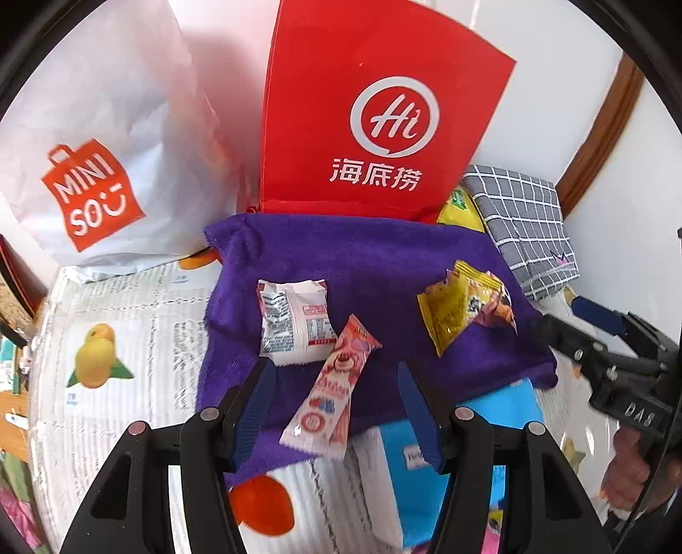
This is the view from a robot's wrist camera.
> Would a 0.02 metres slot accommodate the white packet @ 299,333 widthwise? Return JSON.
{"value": false}
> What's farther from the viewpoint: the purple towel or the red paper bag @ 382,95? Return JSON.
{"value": "purple towel"}
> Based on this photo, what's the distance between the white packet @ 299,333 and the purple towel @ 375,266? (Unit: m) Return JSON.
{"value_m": 0.125}
